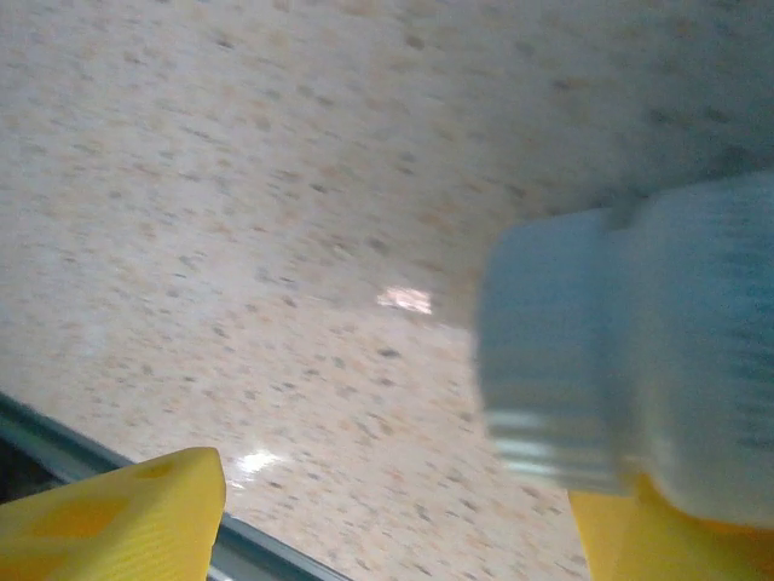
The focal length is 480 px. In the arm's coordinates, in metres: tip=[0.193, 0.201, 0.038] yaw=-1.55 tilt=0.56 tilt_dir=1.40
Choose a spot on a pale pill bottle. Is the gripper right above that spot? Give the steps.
Pale pill bottle: pixel (629, 351)
Going straight down, the gripper lands at: (457, 399)
Error right in the image ≈ 0.037 m
Error up in the image ≈ 0.039 m
Image right, in the arm's axes = (cos(yaw), sin(yaw)) = (cos(-1.55), sin(-1.55)) = (0.021, -1.000)
Image up, in the arm's axes = (-sin(yaw), cos(yaw)) = (1.000, 0.021)
Move = error right × image right + error up × image up = 0.037 × (0.021, -1.000) + 0.039 × (1.000, 0.021) = (0.040, -0.036) m
Goal = tip + move = (0.193, 0.201) + (0.040, -0.036) = (0.233, 0.165) m
Distance to move = √(0.040² + (-0.036)²) = 0.054 m
Lined up (within 0.02 m)? 0.054 ≥ 0.02, so no
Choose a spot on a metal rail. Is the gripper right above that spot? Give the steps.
Metal rail: pixel (73, 466)
Going straight down, the gripper lands at: (457, 399)
Error right in the image ≈ -0.254 m
Error up in the image ≈ -0.134 m
Image right, in the arm's axes = (cos(yaw), sin(yaw)) = (cos(-1.55), sin(-1.55)) = (0.021, -1.000)
Image up, in the arm's axes = (-sin(yaw), cos(yaw)) = (1.000, 0.021)
Move = error right × image right + error up × image up = -0.254 × (0.021, -1.000) + (-0.134) × (1.000, 0.021) = (-0.139, 0.251) m
Goal = tip + move = (0.193, 0.201) + (-0.139, 0.251) = (0.054, 0.452) m
Distance to move = √((-0.139)² + 0.251²) = 0.287 m
Lined up (within 0.02 m)? 0.287 ≥ 0.02, so no
